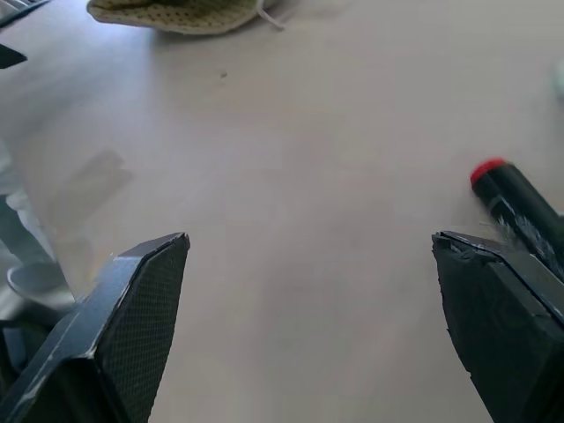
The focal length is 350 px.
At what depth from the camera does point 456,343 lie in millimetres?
84

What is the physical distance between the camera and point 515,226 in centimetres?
13.8

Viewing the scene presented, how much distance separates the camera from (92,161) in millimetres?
275

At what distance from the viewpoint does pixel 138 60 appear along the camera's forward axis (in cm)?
36.3

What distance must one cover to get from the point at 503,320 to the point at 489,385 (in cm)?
1.5

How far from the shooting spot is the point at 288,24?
11.84 inches

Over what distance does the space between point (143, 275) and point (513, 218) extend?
0.461 ft

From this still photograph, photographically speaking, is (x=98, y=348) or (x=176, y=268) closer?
(x=98, y=348)

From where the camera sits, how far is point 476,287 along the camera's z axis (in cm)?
7.6

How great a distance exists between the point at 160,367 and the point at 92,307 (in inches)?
0.94

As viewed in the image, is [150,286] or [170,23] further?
[170,23]

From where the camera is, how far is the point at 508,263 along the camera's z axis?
0.231ft

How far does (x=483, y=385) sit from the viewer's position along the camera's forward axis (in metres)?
0.072

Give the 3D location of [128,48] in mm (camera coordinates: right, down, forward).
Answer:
(-169, -186, 391)

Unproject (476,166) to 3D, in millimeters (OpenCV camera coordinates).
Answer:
(92, -21, 160)

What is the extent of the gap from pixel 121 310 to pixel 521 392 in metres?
0.073

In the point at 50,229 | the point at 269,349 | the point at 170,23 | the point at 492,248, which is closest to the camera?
the point at 492,248

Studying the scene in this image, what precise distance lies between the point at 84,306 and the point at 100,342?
0.035 ft

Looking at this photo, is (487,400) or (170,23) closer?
(487,400)

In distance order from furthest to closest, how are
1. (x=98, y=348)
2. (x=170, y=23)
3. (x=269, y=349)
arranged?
(x=170, y=23)
(x=269, y=349)
(x=98, y=348)

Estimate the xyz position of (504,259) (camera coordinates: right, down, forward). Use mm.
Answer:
(47, 10, 72)

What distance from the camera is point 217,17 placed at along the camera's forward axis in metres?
0.330

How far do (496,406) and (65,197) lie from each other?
11.10 inches
